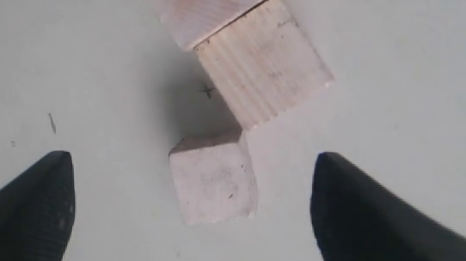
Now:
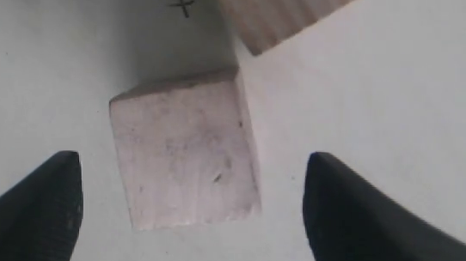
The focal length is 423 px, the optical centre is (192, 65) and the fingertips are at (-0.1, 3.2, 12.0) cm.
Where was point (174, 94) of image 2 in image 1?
[204, 150]
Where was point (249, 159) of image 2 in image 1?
[248, 185]
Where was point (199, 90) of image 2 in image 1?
[218, 148]
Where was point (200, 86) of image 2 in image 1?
[219, 145]
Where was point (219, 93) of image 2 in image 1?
[229, 149]
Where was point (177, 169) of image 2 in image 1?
[207, 191]
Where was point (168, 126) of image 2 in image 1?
[201, 168]
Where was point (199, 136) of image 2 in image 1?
[219, 173]
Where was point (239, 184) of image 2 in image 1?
[242, 199]
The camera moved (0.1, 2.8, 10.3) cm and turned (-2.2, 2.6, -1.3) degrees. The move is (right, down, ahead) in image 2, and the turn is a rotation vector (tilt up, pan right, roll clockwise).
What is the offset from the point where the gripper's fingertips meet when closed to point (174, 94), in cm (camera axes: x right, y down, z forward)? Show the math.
Same point in image 1: (204, 150)
Lens distortion: small
Without the rotation = (204, 150) rotated by (2.2, -2.6, 1.3) degrees = (183, 133)
Disparity in y = 133 − 94 = 39 px
Pixels from centre = 133 − 65 = 68 px
Depth = (focal length × move down − pixels from centre × move ahead) ÷ disparity = (423 × 2.8 − 68 × 10.3) ÷ 39 = (1184.4 − 700.4) ÷ 39 = 484 ÷ 39 = 12.4 cm
Right of the camera = (x − centre x) × depth ÷ focal length = (174 − 192) × 12.4 ÷ 423 = -0.5 cm
Down from the camera = (y − centre y) × depth ÷ focal length = (94 − 65) × 12.4 ÷ 423 = 0.9 cm
From the fingertips = (right, down, depth) − fingertips = (-0.5, 0.9, 12.4) − (-0.1, 3.2, 12.0) = (-0.4, -2.3, 0.4) cm
Between the fingers? no
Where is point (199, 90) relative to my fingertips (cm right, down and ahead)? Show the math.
Same point in image 1: (218, 148)
Lens distortion: small
Without the rotation = (218, 148) rotated by (2.2, -2.6, 1.3) degrees = (197, 131)
Disparity in y = 131 − 90 = 41 px
Pixels from centre = 131 − 65 = 66 px
Depth = (focal length × move down − pixels from centre × move ahead) ÷ disparity = (423 × 2.8 − 66 × 10.3) ÷ 41 = (1184.4 − 679.8) ÷ 41 = 504.6 ÷ 41 = 12.3 cm
Right of the camera = (x − centre x) × depth ÷ focal length = (199 − 192) × 12.3 ÷ 423 = 0.2 cm
Down from the camera = (y − centre y) × depth ÷ focal length = (90 − 65) × 12.3 ÷ 423 = 0.7 cm
From the fingertips = (right, down, depth) − fingertips = (0.2, 0.7, 12.3) − (-0.1, 3.2, 12.0) = (0.3, -2.5, 0.3) cm
Between the fingers? no
